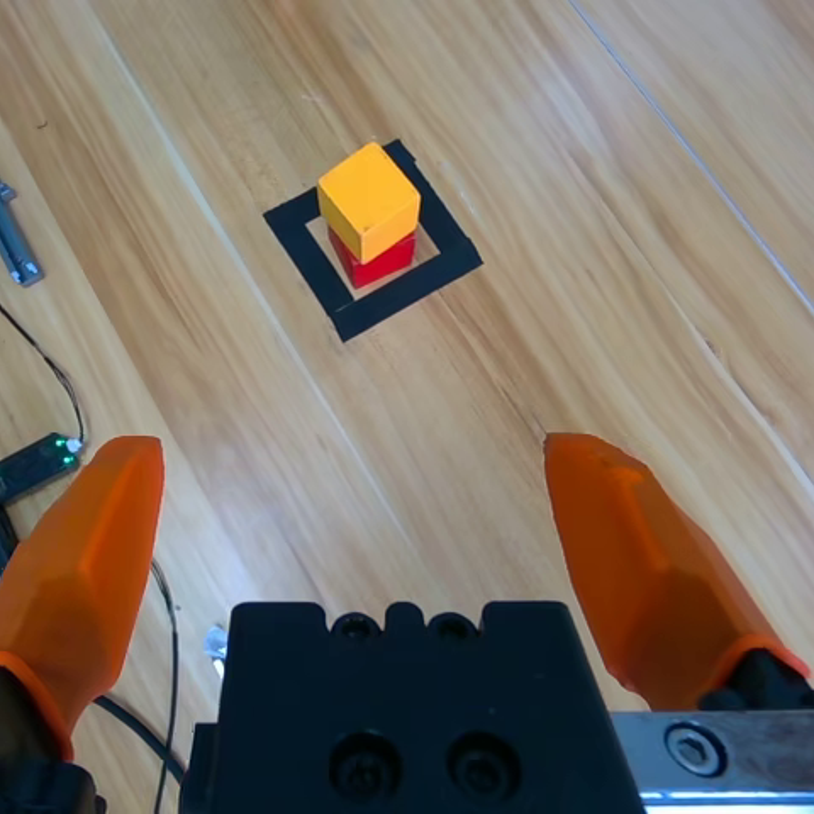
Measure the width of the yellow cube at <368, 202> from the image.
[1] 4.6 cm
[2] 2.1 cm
1
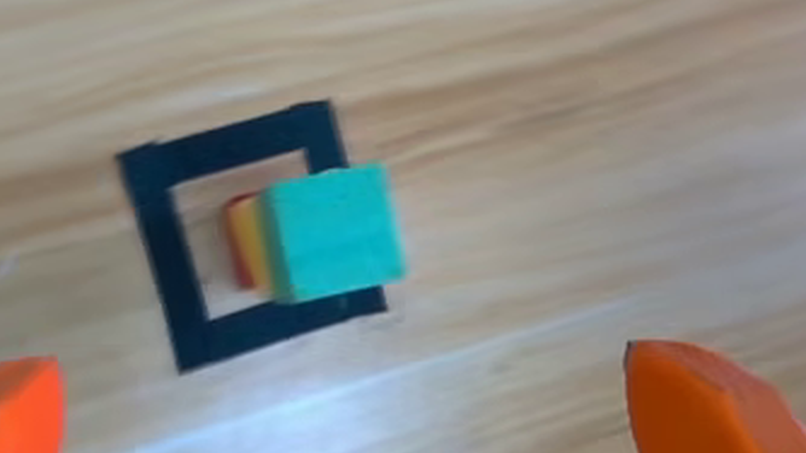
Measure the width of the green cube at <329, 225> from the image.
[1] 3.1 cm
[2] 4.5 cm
2
